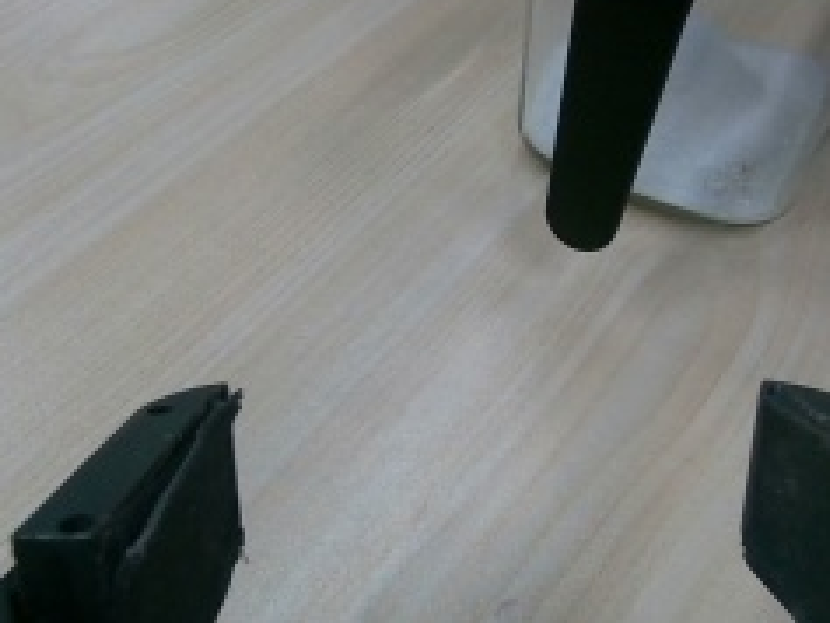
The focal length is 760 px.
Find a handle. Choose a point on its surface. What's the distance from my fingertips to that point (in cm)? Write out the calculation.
Where the fingertips would meet: at (499, 425), depth ≈ 11.4 cm
Handle: at (600, 169), depth ≈ 14.5 cm
Ahead = object depth - fingertip depth = 14.5 - 11.4 = 3.1 cm
Right of the fingertips ≈ 2.2 cm
Down from the fingertips ≈ -4.7 cm
Total distance = √(ahead² + right² + down²) = √(3.1² + 2.2² + (-4.7)²) = 6.0 cm
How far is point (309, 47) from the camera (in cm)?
23.4
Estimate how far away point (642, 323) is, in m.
0.17
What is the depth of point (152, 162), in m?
0.21
